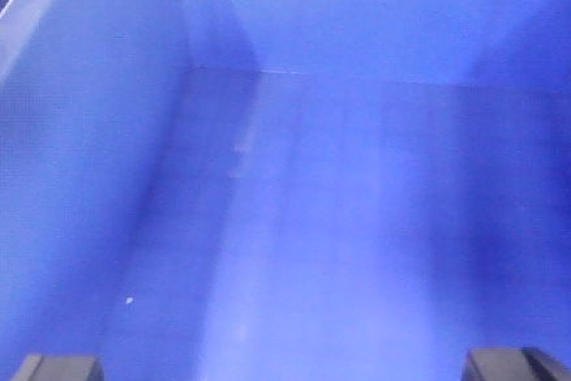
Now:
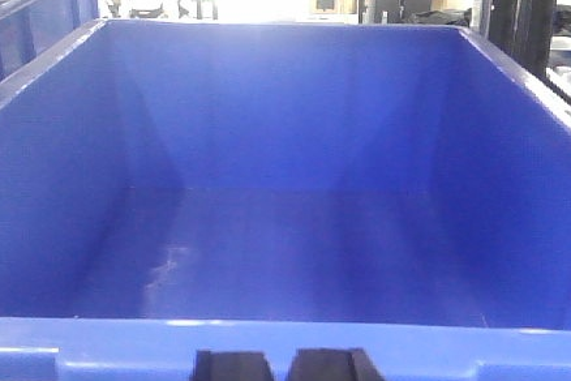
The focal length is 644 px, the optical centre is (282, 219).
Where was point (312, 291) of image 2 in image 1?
[428, 273]
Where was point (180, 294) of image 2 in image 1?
[259, 265]
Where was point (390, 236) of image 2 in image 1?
[536, 175]
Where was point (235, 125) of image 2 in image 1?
out of view
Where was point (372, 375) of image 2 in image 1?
on the gripper
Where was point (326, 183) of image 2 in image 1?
[452, 74]
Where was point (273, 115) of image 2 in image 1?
out of view
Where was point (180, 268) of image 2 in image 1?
[258, 219]
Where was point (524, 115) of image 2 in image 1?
out of view
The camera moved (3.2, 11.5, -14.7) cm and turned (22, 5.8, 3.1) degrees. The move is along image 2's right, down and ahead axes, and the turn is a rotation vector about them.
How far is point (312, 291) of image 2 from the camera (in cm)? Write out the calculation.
In image 1: (428, 273)
Lens distortion: small
With the camera's turn undone = (428, 273) rotated by (-22, -5.8, -3.1) degrees = (383, 533)
Parallax in y = 533 - 291 = 242 px
Pixels from centre = 533 - 219 = 314 px
Depth = (focal length × move down - pixels from centre × move ahead) / parallax = (644 × 11.5 - 314 × (-14.7)) / 242 = (7406 - (-4615.8)) / 242 = 12021.8 / 242 = 49.7 cm
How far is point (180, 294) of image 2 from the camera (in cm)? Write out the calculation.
In image 1: (259, 265)
Lens distortion: small
With the camera's turn undone = (259, 265) rotated by (-22, -5.8, -3.1) degrees = (196, 539)
Parallax in y = 539 - 294 = 245 px
Pixels from centre = 539 - 219 = 320 px
Depth = (focal length × move down - pixels from centre × move ahead) / parallax = (644 × 11.5 - 320 × (-14.7)) / 245 = (7406 - (-4704)) / 245 = 12110 / 245 = 49.4 cm
